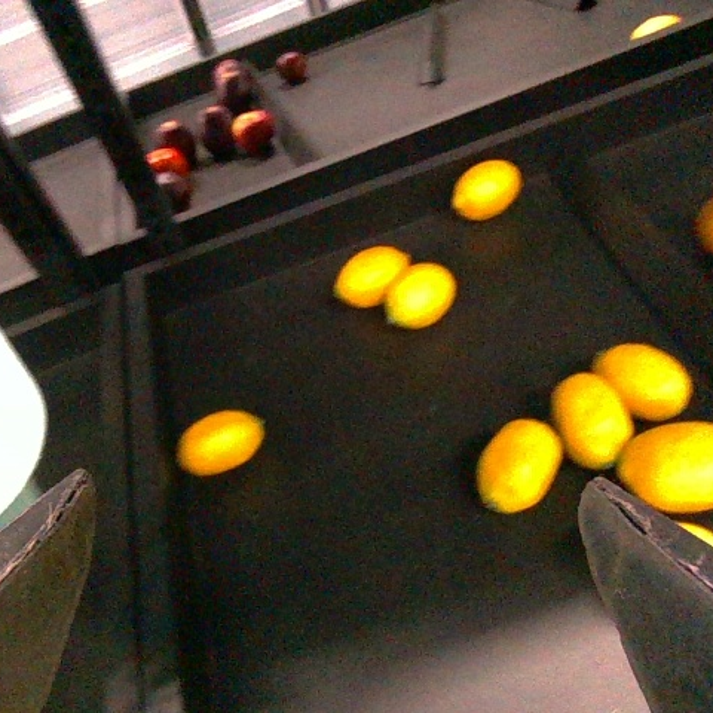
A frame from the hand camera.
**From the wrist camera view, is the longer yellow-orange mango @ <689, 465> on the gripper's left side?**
nope

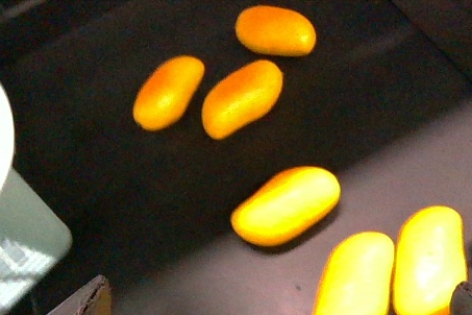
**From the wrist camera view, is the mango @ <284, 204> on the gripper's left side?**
nope

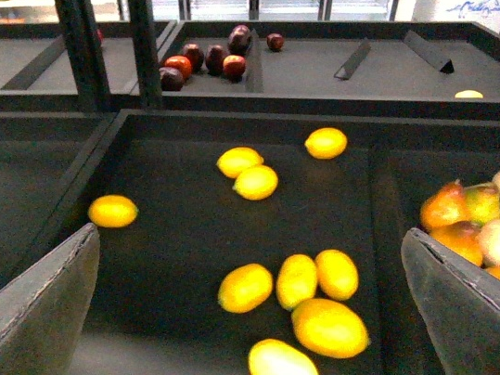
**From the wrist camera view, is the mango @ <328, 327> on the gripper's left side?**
nope

